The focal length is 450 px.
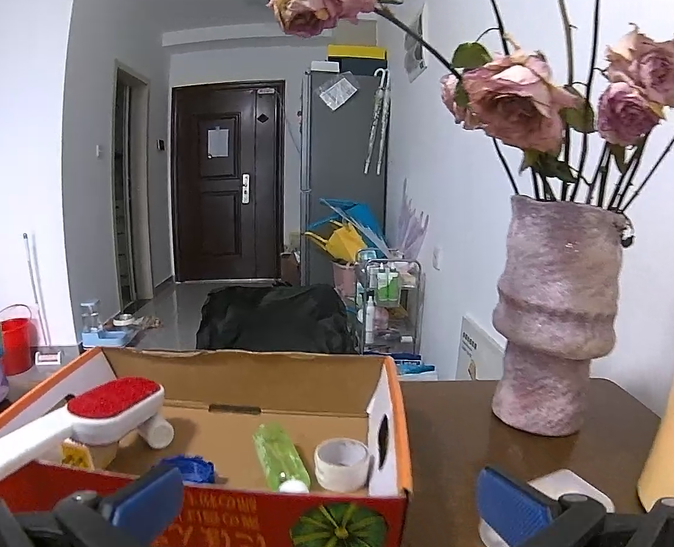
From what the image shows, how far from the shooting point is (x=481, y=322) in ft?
4.44

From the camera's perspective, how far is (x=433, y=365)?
5.933 ft

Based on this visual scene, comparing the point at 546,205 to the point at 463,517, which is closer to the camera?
the point at 463,517

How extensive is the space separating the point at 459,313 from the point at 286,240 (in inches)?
136.09

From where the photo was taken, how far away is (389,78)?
288.0 cm

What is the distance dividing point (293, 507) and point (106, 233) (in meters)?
3.40

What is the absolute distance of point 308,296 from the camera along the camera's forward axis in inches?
62.04

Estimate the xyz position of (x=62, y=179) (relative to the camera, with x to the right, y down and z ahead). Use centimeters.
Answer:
(-165.7, -65.3, 238.7)

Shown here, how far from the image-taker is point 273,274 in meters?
4.87

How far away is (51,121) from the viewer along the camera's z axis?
229.6 centimetres

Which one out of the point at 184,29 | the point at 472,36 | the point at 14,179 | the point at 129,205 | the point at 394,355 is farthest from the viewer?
the point at 184,29

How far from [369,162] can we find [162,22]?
2773 mm

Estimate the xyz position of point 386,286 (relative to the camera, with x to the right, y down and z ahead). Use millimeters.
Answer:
(210, 52, 1912)

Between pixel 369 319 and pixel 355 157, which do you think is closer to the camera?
pixel 369 319

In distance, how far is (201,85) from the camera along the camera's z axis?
4.43m

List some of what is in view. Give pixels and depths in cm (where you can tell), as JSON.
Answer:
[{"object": "tape roll", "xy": [342, 461], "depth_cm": 37.2}, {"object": "white lidded container", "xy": [567, 488]}, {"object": "green bottle", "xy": [277, 455], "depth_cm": 34.9}, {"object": "lint brush", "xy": [86, 418], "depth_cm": 30.1}]

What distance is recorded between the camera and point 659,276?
58.6cm

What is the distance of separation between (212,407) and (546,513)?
0.45m
